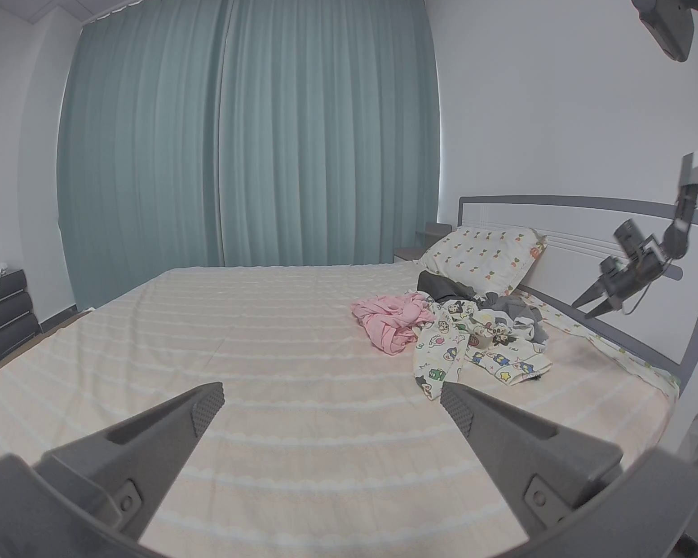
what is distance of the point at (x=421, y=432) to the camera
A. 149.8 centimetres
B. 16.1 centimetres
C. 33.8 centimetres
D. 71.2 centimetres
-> C. 33.8 centimetres
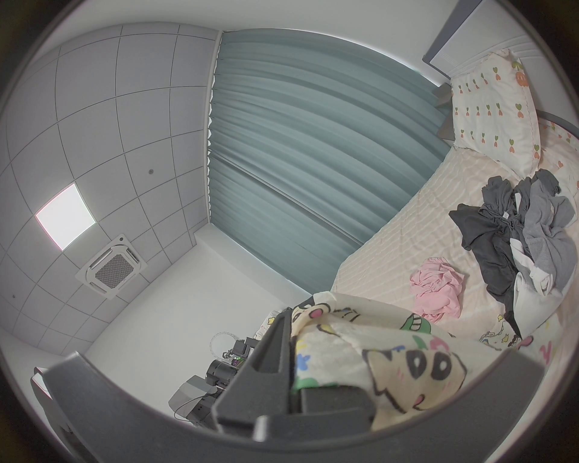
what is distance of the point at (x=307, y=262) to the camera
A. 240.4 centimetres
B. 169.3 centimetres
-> A. 240.4 centimetres
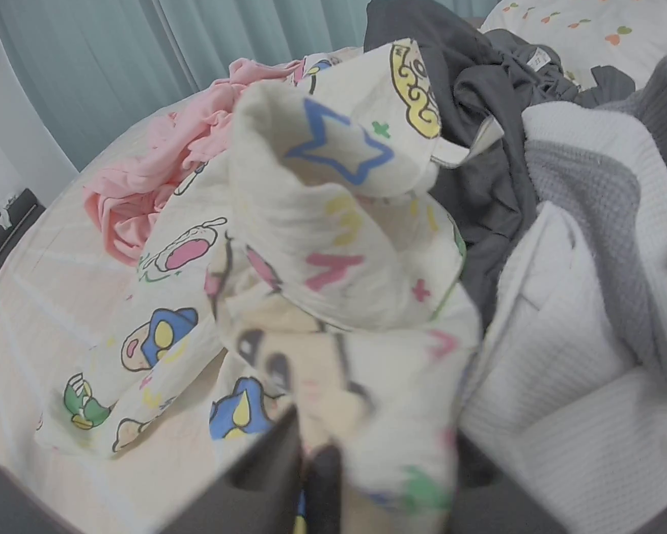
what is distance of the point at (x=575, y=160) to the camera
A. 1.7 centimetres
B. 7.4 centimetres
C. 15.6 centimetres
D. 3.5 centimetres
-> B. 7.4 centimetres
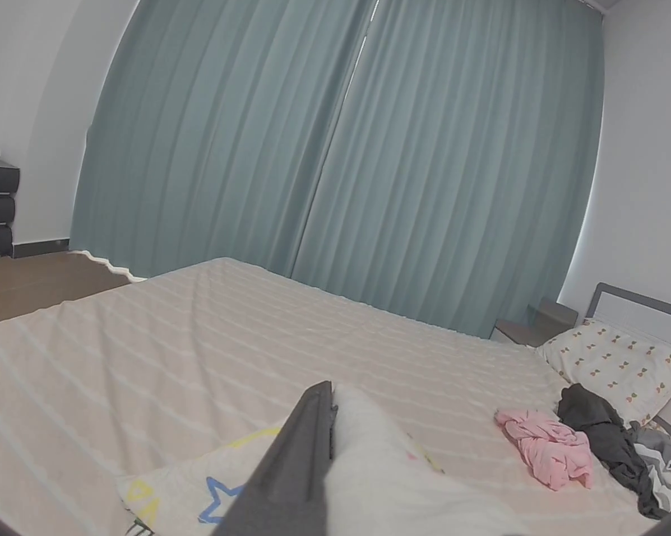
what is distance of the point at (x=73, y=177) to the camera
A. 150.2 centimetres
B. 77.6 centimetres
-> A. 150.2 centimetres
